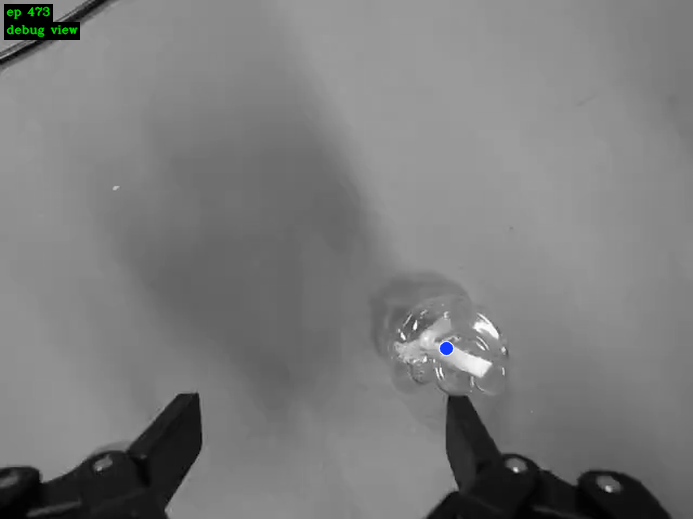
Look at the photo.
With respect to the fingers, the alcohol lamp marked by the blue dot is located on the right.
